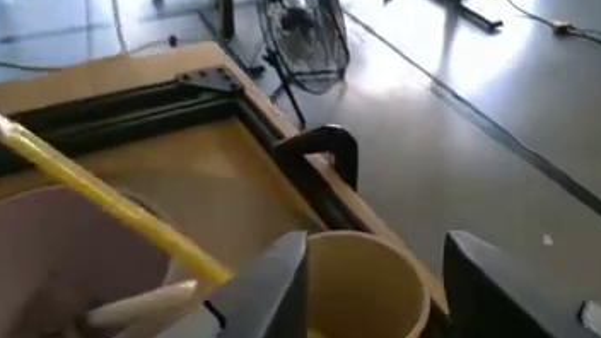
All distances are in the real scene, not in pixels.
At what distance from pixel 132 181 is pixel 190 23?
7.440ft

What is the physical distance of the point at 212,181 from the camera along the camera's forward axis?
496mm

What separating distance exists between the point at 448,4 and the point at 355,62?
885mm

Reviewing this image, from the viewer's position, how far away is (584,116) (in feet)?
6.768

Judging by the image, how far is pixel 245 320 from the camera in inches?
2.74

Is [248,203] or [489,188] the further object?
[489,188]

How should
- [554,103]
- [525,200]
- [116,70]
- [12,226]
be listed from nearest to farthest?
1. [12,226]
2. [116,70]
3. [525,200]
4. [554,103]

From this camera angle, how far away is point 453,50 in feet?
8.127

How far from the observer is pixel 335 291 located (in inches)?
11.86

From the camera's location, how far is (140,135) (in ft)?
1.789

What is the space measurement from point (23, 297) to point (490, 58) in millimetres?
2382

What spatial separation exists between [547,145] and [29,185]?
5.947ft

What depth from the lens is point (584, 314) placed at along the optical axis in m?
0.069

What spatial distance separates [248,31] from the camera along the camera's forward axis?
2530 mm

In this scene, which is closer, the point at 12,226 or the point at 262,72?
the point at 12,226

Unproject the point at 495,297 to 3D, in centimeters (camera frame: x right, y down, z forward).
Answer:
(2.8, 1.9, 7.8)

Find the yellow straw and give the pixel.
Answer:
[99,198]

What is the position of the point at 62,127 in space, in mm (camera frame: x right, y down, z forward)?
(-226, -40, 539)
